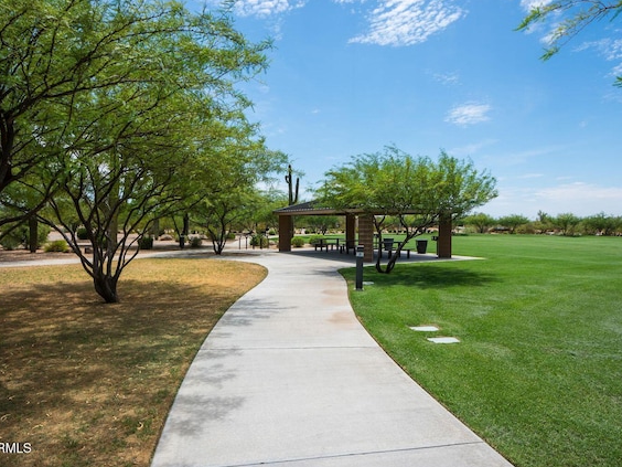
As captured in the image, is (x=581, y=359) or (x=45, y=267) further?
(x=45, y=267)

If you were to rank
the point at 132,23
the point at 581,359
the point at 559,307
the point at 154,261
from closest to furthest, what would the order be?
the point at 132,23 → the point at 581,359 → the point at 559,307 → the point at 154,261

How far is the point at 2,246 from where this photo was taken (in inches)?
984

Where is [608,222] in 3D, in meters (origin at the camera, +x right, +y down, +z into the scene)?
(36.68, -1.36, 51.84)

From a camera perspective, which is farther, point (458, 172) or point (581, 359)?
point (458, 172)

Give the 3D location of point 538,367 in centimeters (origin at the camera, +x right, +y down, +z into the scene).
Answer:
(287, 168, 529)

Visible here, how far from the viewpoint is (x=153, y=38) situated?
4.50 meters

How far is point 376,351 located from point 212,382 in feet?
7.74

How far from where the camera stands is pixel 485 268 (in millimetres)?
16343

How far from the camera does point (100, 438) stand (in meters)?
3.51

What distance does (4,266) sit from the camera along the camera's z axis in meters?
16.8

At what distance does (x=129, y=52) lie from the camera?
3973 millimetres

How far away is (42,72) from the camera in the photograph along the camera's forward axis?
408 centimetres

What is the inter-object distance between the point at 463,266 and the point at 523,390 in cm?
1334

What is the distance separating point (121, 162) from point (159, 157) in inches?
46.8

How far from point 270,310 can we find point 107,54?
18.9 feet

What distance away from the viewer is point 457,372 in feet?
16.5

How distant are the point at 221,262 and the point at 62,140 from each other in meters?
14.4

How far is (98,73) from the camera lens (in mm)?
4377

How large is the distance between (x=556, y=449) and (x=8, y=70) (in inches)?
241

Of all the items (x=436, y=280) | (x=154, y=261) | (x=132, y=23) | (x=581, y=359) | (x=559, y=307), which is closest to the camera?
(x=132, y=23)

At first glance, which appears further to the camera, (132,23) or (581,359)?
(581,359)

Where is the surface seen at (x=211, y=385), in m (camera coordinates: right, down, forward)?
(-1.10, 1.68, 4.57)
